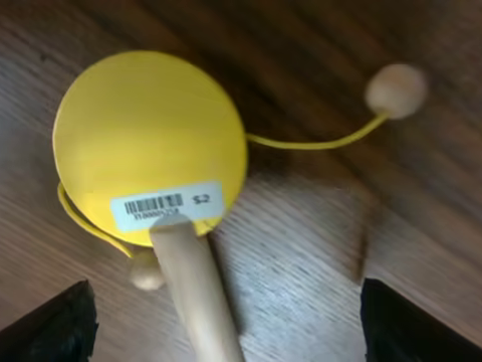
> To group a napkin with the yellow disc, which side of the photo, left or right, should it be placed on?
left
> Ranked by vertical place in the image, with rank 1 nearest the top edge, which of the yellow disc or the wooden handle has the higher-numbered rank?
the wooden handle
